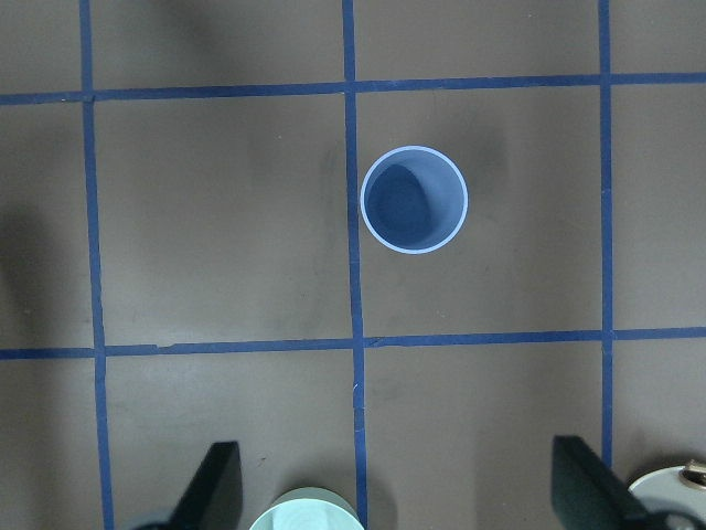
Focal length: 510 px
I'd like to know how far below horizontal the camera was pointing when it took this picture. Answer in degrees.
Roughly 86°

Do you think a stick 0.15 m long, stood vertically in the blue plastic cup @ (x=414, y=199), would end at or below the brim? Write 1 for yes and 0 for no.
0

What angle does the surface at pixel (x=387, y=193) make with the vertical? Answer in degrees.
Roughly 83°

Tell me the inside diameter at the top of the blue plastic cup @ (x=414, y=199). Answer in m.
Roughly 0.07 m

